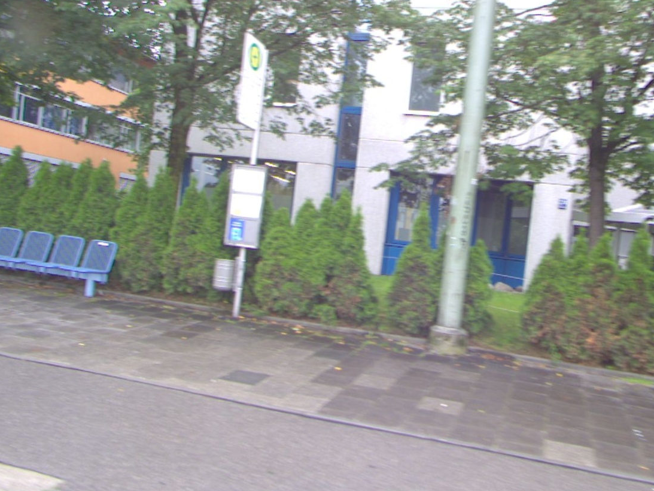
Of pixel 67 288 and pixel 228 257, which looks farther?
pixel 67 288

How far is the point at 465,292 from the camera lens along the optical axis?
7.05 metres

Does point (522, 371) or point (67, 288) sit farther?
point (67, 288)

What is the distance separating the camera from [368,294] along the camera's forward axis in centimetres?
752

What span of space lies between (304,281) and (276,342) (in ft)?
3.83

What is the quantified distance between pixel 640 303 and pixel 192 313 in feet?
18.5

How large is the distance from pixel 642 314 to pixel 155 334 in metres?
5.49

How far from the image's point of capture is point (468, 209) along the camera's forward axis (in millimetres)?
6858

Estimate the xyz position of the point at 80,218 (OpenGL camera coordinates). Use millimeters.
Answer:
(-3493, 360, -9028)

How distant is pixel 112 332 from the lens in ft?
22.7

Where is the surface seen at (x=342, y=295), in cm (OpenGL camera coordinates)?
(21, -62, -762)

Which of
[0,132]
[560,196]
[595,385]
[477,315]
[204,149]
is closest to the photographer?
[595,385]

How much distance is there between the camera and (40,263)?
8.57 metres

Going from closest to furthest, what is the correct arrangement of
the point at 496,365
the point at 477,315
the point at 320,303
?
the point at 496,365, the point at 477,315, the point at 320,303

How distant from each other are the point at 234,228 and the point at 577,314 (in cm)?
454

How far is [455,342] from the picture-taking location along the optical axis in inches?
267

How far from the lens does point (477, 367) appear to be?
253 inches

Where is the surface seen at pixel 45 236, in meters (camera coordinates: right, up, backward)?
(-4.05, 0.11, -9.21)

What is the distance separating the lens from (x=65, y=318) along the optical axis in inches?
292

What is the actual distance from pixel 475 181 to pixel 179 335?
3.83 metres

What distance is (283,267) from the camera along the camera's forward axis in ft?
25.8

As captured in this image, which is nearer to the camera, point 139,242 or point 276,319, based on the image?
point 276,319

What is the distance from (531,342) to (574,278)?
0.97 m
